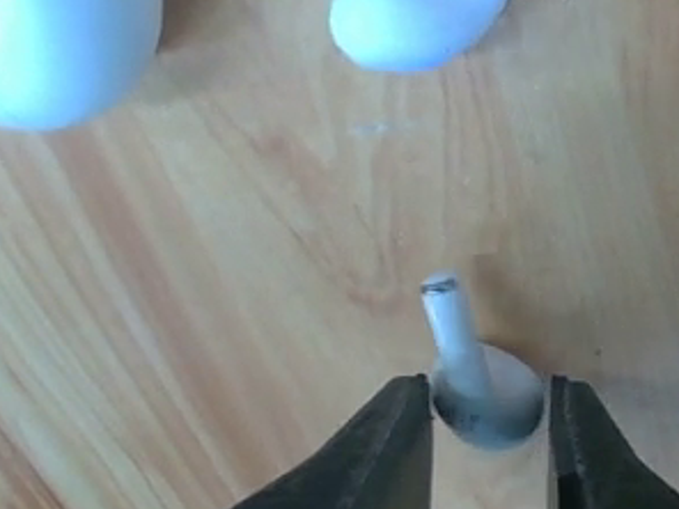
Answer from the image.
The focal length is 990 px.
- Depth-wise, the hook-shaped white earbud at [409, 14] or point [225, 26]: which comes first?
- the hook-shaped white earbud at [409, 14]
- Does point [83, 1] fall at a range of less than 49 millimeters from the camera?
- no
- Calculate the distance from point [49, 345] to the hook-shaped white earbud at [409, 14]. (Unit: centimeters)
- about 11.1 centimeters
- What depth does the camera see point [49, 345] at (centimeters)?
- about 19.4 centimeters
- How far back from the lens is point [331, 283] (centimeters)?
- about 15.7 centimeters
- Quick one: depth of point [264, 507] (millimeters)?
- about 97 millimeters
